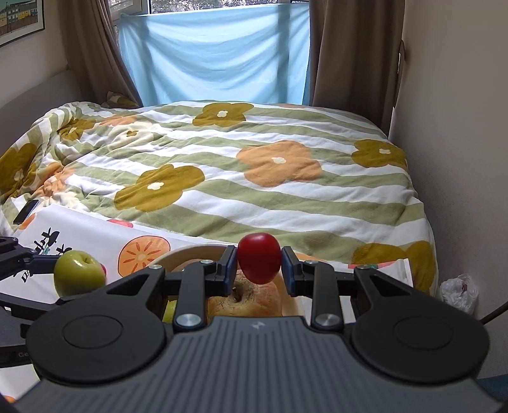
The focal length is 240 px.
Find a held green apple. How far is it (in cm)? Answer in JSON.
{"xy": [79, 272], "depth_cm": 13.3}
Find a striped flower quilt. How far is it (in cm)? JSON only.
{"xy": [254, 177], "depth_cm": 72.5}
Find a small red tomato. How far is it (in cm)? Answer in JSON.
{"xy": [259, 256], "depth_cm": 13.2}
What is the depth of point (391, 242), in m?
0.52
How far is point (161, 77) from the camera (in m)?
1.40
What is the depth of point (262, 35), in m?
1.18
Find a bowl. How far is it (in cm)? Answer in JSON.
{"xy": [190, 252], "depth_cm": 27.4}
